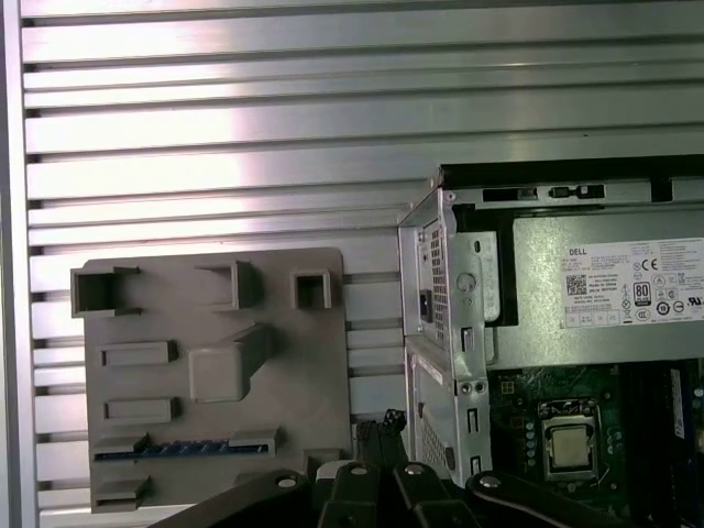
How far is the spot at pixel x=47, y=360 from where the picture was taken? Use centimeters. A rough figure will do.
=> 37 cm
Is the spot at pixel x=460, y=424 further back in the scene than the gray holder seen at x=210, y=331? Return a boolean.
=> false
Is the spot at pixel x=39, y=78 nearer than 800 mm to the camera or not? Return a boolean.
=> true
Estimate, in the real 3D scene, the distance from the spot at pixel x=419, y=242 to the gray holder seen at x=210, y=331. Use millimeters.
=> 188 mm
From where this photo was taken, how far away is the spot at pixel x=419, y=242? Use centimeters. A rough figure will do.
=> 35 cm
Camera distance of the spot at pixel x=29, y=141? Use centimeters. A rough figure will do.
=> 37 cm
